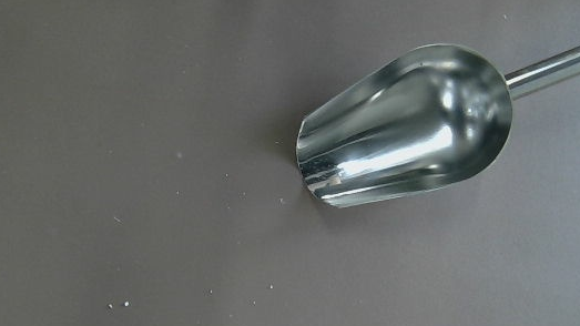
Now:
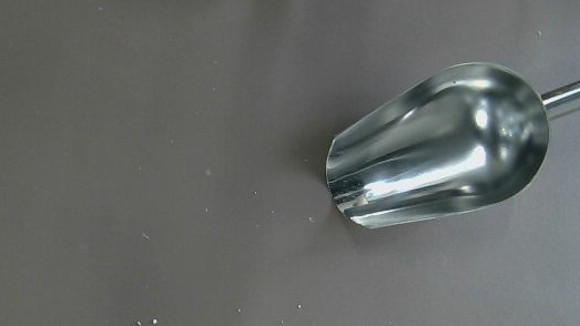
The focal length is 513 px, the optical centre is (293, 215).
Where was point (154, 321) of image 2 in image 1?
[126, 303]
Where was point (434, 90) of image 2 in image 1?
[401, 71]
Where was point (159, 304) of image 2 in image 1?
[131, 286]
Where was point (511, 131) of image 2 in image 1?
[477, 111]
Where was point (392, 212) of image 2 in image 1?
[361, 191]
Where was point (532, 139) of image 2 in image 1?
[497, 118]
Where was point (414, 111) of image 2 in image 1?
[382, 91]
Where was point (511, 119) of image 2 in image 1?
[477, 99]
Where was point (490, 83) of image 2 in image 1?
[456, 65]
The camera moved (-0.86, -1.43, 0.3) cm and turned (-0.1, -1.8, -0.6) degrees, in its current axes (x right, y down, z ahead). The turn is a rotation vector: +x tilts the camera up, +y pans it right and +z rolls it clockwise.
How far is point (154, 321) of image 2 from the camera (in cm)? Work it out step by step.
Match in image 1: (126, 303)
Lens distortion: small
With the camera's turn undone = (126, 303) rotated by (0.1, 1.8, 0.6) degrees = (143, 300)
Shift in y = 300 - 321 = -21 px
Pixels from centre = 300 - 215 = 85 px
Depth = (focal length · move down - pixels from centre · move ahead) / shift = (513 · (-1.43) - 85 · 0.3) / (-21) = (-733.59 - 25.5) / (-21) = -759.09 / (-21) = 36.1 cm
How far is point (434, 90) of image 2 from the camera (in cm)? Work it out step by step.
Match in image 1: (401, 71)
Lens distortion: small
With the camera's turn undone = (401, 71) rotated by (0.1, 1.8, 0.6) degrees = (420, 70)
Shift in y = 70 - 90 = -20 px
Pixels from centre = 70 - 215 = -145 px
Depth = (focal length · move down - pixels from centre · move ahead) / shift = (513 · (-1.43) - (-145) · 0.3) / (-20) = (-733.59 - (-43.5)) / (-20) = -690.09 / (-20) = 34.5 cm
